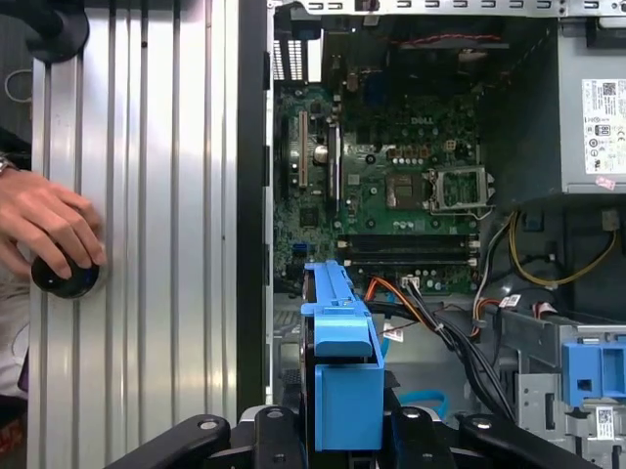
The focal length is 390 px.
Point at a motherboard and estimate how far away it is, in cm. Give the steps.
Pixel: (381, 186)
Edges: (377, 275), (384, 104)
Size in pixels = sqrt((384 - 377)**2 + (275 - 104)**2) = 171 px
Physical size ~ 20.0 cm
Distance = focal length * physical size / size in pixels = 390 * 20.0 / 171 = 45.6 cm
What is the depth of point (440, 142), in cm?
45.2
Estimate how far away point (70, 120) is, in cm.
47.6
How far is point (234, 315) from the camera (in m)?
0.47
